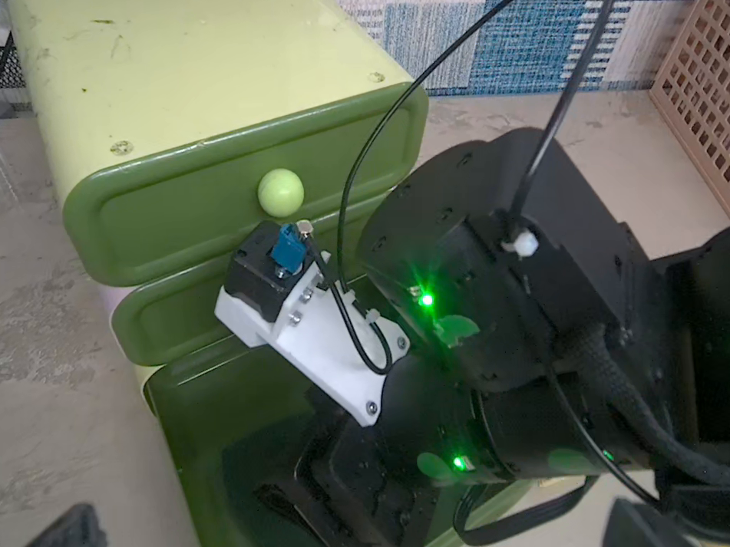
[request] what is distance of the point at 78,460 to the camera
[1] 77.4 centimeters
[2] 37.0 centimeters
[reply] 2
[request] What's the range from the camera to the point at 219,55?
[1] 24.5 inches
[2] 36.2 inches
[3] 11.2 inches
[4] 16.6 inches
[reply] 3
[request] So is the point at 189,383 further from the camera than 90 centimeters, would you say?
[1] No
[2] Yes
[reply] 1
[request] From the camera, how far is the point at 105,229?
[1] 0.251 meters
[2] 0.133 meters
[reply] 1
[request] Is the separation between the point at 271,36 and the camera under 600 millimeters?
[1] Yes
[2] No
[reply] 1
